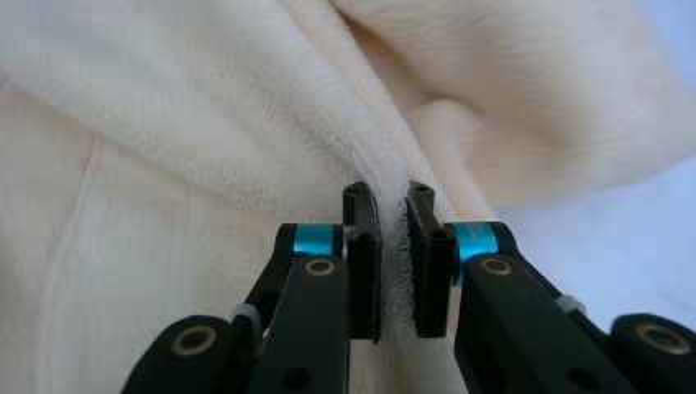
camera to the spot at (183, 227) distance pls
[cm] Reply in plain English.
The estimated depth of the spot at (183, 227) from the camera is 15.5 cm.

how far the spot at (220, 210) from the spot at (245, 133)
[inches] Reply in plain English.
As the crow flies, the spot at (220, 210) to the spot at (245, 133) is 1.4 in.

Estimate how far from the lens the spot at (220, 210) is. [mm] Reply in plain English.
The spot at (220, 210) lies at roughly 156 mm from the camera.

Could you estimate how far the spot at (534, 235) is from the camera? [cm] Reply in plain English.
Relative to the camera, the spot at (534, 235) sits at a depth of 15.1 cm.

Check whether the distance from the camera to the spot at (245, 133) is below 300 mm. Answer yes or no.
Yes.

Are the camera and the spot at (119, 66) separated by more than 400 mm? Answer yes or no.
No.

